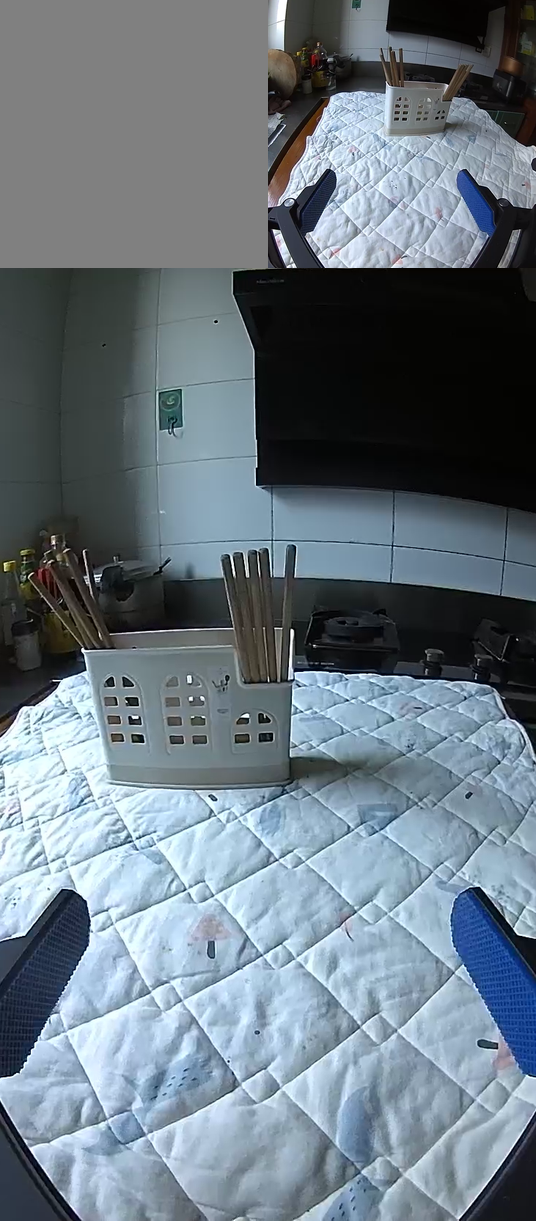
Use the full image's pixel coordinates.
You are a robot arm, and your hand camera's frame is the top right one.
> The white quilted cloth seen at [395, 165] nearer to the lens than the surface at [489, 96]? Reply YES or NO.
YES.
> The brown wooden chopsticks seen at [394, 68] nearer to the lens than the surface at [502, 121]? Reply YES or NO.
YES.
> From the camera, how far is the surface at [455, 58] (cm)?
Approximately 119.2 cm.
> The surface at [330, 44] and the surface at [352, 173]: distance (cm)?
Approximately 114.7 cm.
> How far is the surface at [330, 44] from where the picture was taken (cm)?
Approximately 96.3 cm.
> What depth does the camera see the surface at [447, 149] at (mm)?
Approximately 400 mm.
